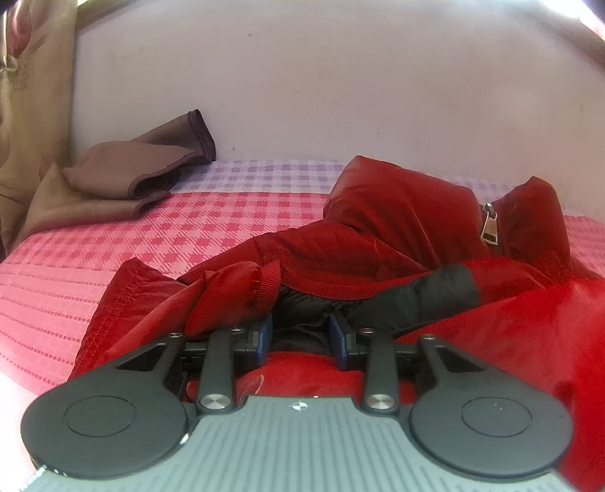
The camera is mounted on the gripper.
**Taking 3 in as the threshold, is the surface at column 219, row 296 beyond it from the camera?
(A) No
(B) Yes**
B

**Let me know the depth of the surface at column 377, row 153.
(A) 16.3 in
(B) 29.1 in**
A

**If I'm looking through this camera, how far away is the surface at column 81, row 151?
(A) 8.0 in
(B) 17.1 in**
B

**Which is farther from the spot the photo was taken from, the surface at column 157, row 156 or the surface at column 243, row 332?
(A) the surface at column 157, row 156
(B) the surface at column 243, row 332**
A

